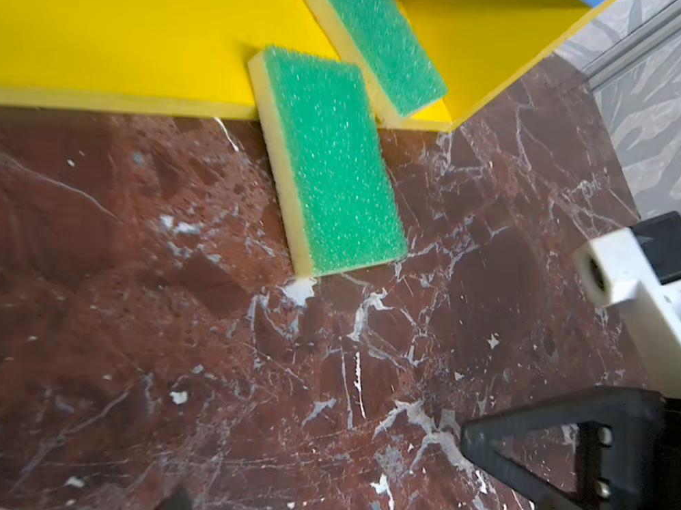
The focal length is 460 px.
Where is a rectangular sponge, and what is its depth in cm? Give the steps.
Location: (320, 129)
Endpoints: (304, 54), (353, 268)
Size in the image = √((353 - 304)² + (268 - 54)²) = 220 px
Real size ≈ 11.5 cm
Distance = focal length × real size / size in the image = 460 × 11.5 / 220 = 24.0 cm
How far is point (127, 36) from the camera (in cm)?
21.7
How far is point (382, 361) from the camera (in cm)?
25.9
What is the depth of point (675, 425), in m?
0.199
